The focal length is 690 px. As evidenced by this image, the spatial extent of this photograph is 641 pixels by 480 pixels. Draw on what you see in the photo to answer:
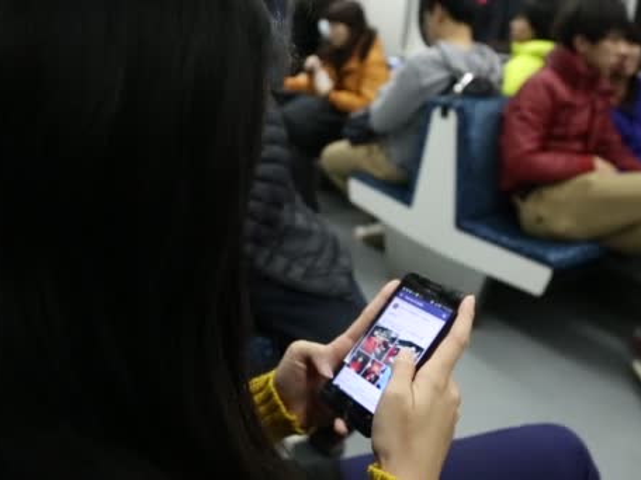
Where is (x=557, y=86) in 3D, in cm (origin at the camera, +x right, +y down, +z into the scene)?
(75, -49, 218)

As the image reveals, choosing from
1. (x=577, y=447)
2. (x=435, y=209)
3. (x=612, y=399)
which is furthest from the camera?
(x=435, y=209)

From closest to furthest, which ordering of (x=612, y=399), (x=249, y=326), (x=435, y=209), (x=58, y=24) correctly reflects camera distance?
1. (x=58, y=24)
2. (x=249, y=326)
3. (x=612, y=399)
4. (x=435, y=209)

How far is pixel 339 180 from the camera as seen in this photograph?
3.10 m

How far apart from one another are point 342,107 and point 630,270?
156 cm

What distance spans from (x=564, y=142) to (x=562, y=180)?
16 cm

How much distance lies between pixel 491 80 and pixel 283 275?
1.43 metres

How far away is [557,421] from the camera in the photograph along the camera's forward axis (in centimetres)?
191

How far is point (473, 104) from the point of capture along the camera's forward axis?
2.25m

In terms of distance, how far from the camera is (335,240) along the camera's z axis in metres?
1.42

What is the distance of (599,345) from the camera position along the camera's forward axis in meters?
2.34

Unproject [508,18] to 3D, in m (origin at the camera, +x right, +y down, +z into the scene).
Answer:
(0.96, -1.13, 3.51)

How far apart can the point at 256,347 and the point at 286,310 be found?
91mm

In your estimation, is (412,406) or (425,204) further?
(425,204)

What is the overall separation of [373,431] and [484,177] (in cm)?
181

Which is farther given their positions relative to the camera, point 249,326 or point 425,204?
point 425,204

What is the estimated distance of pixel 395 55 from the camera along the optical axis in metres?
4.12

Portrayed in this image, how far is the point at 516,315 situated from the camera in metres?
2.50

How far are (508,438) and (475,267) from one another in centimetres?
145

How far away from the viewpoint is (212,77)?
45 centimetres

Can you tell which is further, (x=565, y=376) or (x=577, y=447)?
(x=565, y=376)

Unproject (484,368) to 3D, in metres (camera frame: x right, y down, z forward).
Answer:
(0.51, 0.40, 2.14)

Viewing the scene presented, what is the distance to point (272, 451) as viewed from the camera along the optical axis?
2.09ft
